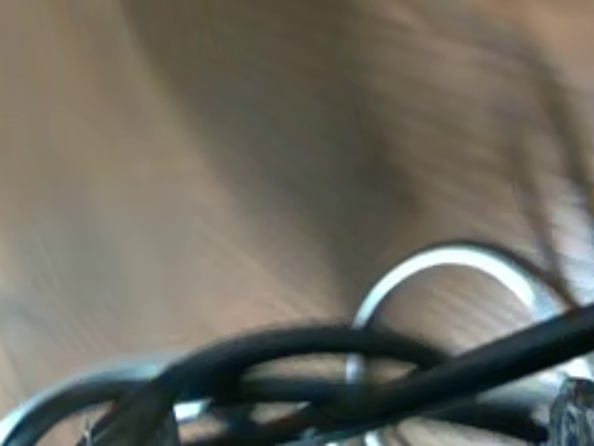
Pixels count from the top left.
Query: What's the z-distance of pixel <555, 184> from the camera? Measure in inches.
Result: Approx. 5.4 in.
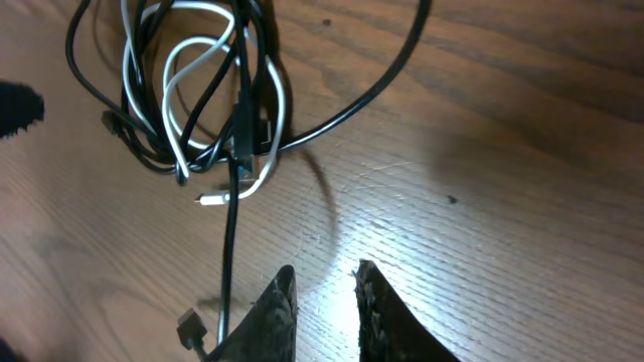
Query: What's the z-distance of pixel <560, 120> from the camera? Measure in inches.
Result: Approx. 4.7 in.
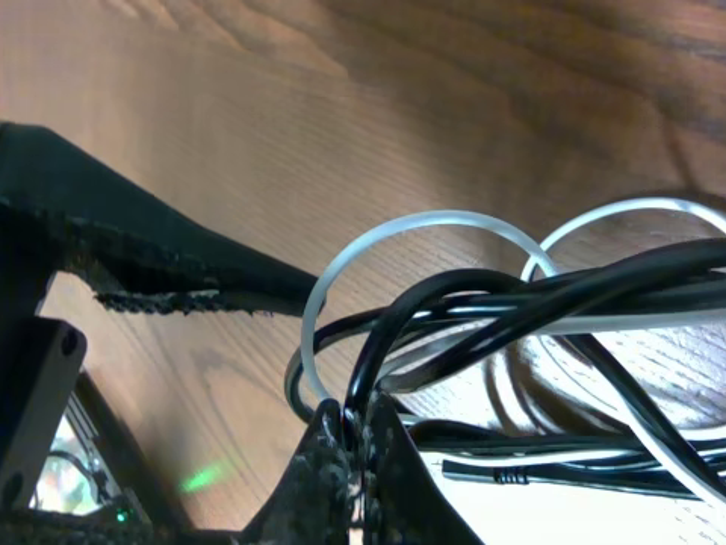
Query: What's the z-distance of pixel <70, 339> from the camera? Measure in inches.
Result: Approx. 5.4 in.
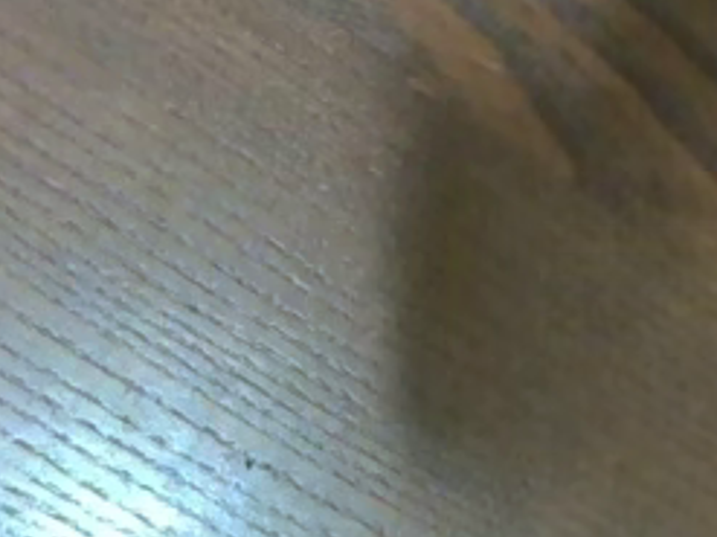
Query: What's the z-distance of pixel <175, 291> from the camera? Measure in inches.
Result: Approx. 6.8 in.
